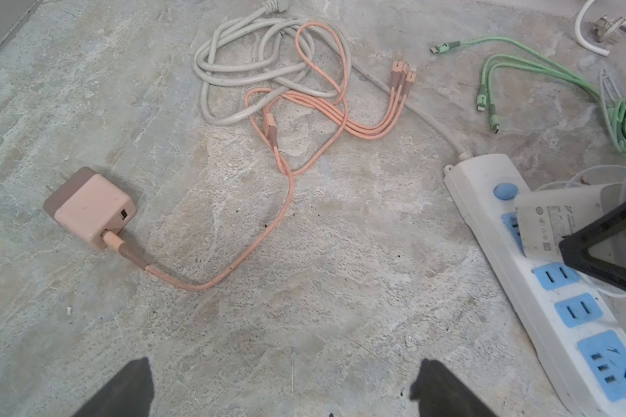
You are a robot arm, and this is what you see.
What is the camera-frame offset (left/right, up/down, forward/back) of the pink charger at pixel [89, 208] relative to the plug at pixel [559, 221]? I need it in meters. left 0.325 m, up 0.008 m, forward 0.013 m
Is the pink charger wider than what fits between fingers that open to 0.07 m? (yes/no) no
